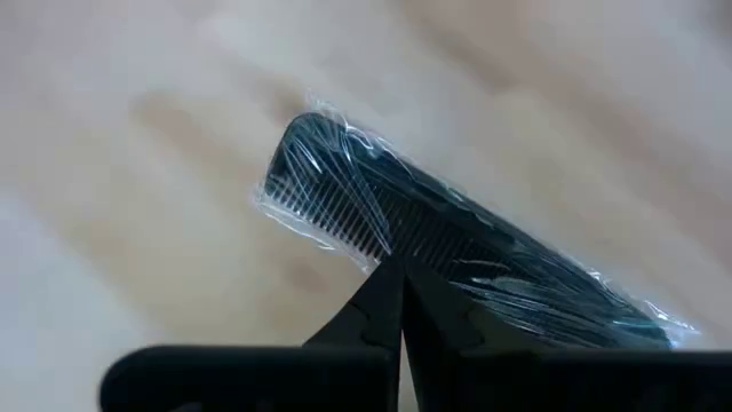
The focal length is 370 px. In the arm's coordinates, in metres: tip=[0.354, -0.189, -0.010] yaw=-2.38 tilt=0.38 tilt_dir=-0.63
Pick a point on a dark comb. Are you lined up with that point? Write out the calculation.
Dark comb: pixel (341, 183)
Going straight down, the gripper lands at: (402, 270)
Offset right in the image ≈ -0.017 m
Offset up in the image ≈ 0.026 m
Image right, in the arm's axes = (cos(yaw), sin(yaw)) = (cos(-2.38), sin(-2.38)) = (-0.724, -0.690)
Image up, in the arm's axes = (-sin(yaw), cos(yaw)) = (0.690, -0.724)
Move = offset right * image right + offset up * image up = -0.017 * (-0.724, -0.690) + 0.026 * (0.690, -0.724) = (0.030, -0.007) m
Target = tip + move = (0.354, -0.189) + (0.030, -0.007) = (0.384, -0.196) m
Length of the move = sqrt(0.030^2 + (-0.007)^2) = 0.031 m
Lined up (within 0.02 m)? 0.031 >= 0.02, so no
